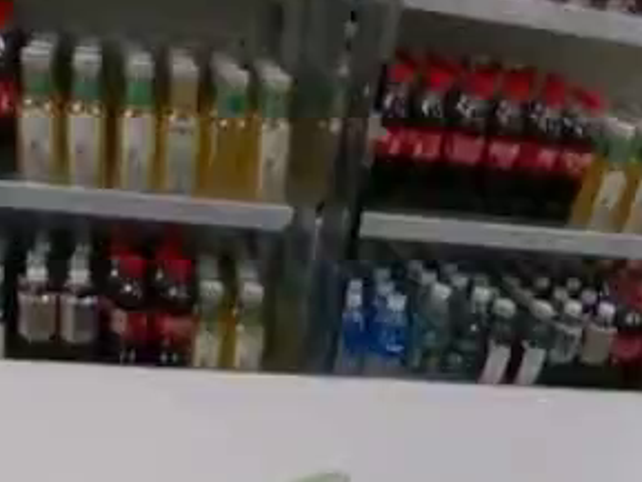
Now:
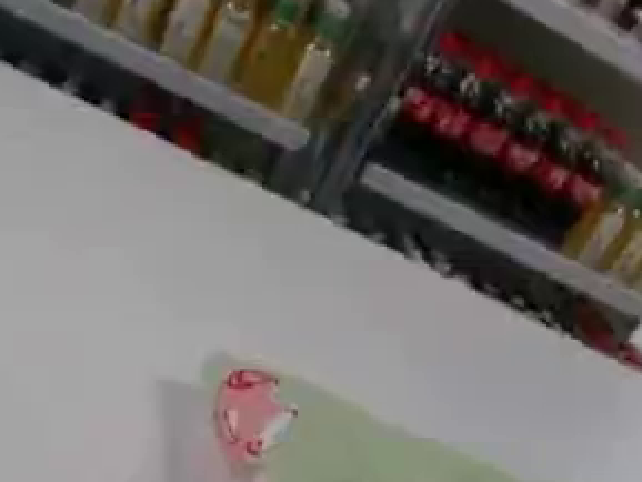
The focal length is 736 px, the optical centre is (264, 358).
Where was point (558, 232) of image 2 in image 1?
[562, 208]
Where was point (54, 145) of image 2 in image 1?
[120, 473]
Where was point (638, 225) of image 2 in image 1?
[640, 173]
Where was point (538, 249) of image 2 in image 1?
[547, 232]
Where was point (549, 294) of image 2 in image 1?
[570, 266]
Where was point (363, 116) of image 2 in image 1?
[340, 179]
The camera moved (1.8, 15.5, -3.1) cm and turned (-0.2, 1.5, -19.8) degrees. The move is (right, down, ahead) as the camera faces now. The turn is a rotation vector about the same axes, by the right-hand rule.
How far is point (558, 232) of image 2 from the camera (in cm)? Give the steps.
Same point in image 1: (562, 208)
Lens distortion: small
Without the rotation = (562, 208) rotated by (0.2, -1.5, 19.8) degrees = (573, 312)
Parallax in y = 312 − 232 = 80 px
Pixels from centre = 312 − 358 = -46 px
Depth = (focal length × move down − pixels from centre × move ahead) ÷ parallax = (736 × 15.5 − (-46) × (-3.1)) ÷ 80 = (11408 − 142.6) ÷ 80 = 11265.4 ÷ 80 = 140.8 cm
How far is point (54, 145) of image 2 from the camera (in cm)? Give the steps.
Same point in image 1: (120, 473)
Lens distortion: small
Without the rotation = (120, 473) rotated by (0.2, -1.5, 19.8) degrees = (70, 412)
Parallax in y = 412 − 145 = 267 px
Pixels from centre = 412 − 358 = 54 px
Depth = (focal length × move down − pixels from centre × move ahead) ÷ parallax = (736 × 15.5 − 54 × (-3.1)) ÷ 267 = (11408 − (-167.4)) ÷ 267 = 11575.4 ÷ 267 = 43.4 cm
